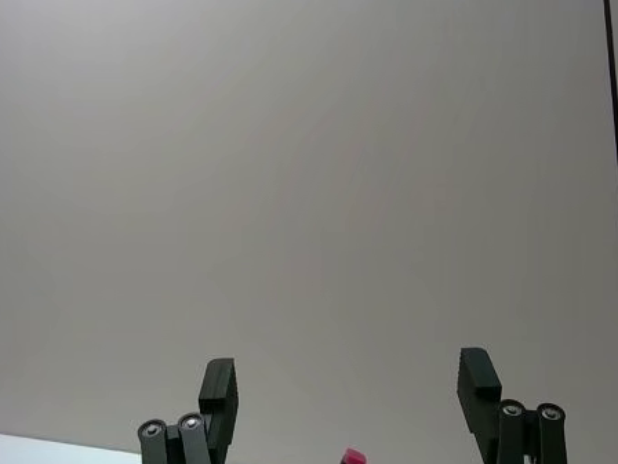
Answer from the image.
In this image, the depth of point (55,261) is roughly 698 millimetres.
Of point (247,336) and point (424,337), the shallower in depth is point (424,337).
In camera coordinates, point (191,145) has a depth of 587 millimetres.
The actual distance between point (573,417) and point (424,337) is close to 140 millimetres.
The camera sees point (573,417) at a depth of 454 millimetres.
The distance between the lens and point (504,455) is 132 millimetres.
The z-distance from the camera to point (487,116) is 448 millimetres.
